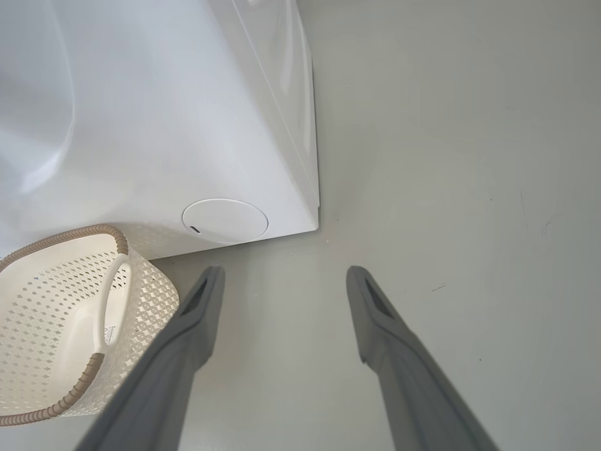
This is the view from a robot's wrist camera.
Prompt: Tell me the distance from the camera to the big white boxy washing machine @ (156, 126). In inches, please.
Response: ~9.5 inches

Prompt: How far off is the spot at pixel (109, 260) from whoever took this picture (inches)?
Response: ~17.0 inches

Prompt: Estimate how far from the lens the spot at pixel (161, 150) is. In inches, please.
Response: ~10.5 inches

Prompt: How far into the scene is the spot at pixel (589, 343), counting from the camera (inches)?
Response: ~11.3 inches

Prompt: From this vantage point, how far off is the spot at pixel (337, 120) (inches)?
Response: ~20.0 inches

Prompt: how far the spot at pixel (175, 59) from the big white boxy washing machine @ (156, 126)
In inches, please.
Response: ~2.6 inches

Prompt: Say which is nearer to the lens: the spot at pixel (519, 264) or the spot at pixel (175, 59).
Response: the spot at pixel (175, 59)

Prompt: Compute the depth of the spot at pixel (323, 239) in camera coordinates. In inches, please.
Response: ~16.4 inches

